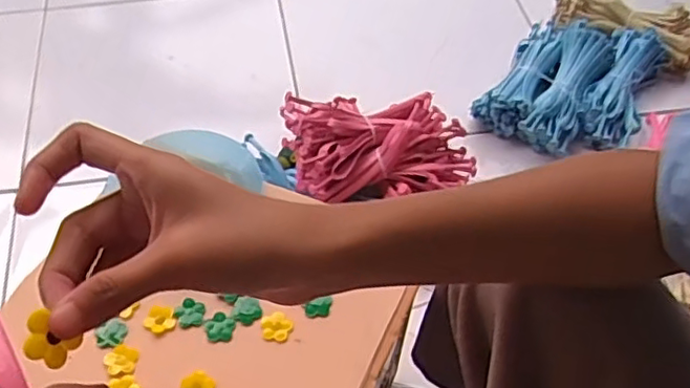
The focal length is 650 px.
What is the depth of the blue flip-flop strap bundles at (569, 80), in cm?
91.7
